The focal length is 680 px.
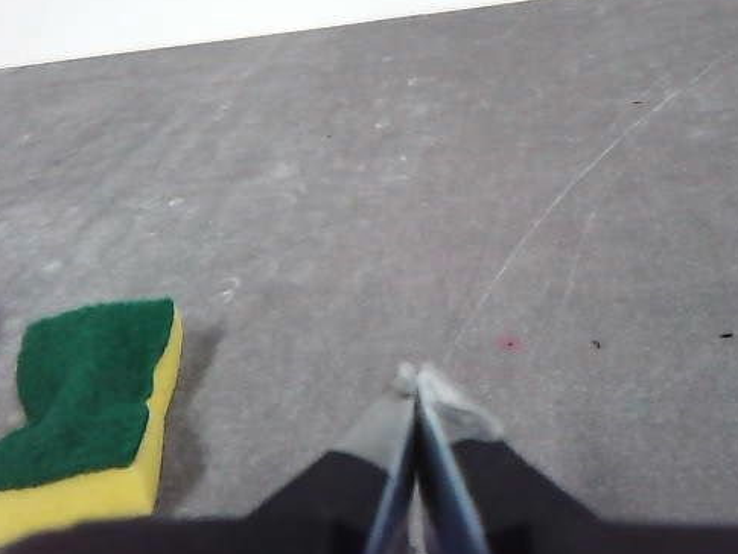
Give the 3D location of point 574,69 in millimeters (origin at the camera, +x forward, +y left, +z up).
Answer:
(536, -164, 167)

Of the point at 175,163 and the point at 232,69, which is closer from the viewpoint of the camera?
the point at 175,163

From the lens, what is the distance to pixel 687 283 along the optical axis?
1.017 ft

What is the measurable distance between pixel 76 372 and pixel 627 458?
0.218 metres

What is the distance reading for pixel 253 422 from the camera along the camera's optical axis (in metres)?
0.296

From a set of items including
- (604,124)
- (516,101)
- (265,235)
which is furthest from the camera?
(516,101)

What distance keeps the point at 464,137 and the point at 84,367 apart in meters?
0.291

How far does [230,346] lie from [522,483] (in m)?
0.267

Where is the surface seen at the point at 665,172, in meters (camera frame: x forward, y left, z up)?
(0.389, -0.173, 0.061)

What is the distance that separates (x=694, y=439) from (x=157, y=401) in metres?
0.211

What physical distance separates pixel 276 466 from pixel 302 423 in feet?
0.070

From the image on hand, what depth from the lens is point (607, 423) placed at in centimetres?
25.8

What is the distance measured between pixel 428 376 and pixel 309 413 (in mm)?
178

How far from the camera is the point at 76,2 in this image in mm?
785

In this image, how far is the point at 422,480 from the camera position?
11.5 cm

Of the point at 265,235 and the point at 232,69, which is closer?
the point at 265,235

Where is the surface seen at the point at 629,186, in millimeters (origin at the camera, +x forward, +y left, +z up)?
(384, -149, 52)

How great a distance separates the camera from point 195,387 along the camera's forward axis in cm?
32.2

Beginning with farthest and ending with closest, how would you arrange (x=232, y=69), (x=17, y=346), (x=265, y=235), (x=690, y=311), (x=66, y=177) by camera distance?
(x=232, y=69) → (x=66, y=177) → (x=265, y=235) → (x=17, y=346) → (x=690, y=311)

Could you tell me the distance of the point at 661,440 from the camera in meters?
0.247

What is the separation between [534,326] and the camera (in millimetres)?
308

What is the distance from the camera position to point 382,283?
0.356 meters

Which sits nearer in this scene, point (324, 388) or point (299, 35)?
point (324, 388)
